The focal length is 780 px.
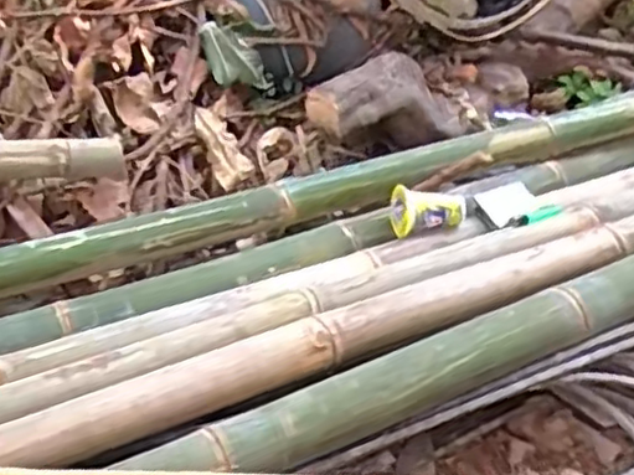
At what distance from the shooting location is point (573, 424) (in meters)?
1.013

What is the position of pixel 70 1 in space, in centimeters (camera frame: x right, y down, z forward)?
(-39.0, -37.4, 119.7)

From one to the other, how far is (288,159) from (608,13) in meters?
0.811

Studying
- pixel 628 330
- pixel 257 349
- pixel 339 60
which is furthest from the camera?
pixel 339 60

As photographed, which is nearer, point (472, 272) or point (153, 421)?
point (153, 421)

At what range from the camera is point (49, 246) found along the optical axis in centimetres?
101.1

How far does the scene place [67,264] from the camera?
100.8cm

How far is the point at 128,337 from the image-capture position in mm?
900

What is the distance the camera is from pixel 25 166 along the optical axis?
1.066 m

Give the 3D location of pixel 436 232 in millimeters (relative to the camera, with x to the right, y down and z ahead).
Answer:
(166, -8, 1152)

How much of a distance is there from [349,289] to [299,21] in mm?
617

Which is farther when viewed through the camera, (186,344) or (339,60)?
(339,60)

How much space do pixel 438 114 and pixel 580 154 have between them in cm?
24.1

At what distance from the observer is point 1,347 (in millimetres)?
885

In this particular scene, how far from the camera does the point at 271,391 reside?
865mm

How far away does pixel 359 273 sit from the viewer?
1032 mm

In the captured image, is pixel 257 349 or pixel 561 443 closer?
pixel 257 349

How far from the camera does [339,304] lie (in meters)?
0.951

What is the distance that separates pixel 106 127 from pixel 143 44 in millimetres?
166

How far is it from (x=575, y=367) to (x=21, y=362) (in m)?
0.632

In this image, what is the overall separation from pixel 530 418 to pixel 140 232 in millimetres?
547

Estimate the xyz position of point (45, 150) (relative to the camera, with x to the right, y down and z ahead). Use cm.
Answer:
(-38.6, -12.3, 107.5)

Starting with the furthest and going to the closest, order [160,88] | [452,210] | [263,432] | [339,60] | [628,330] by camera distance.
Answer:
[339,60]
[160,88]
[452,210]
[628,330]
[263,432]
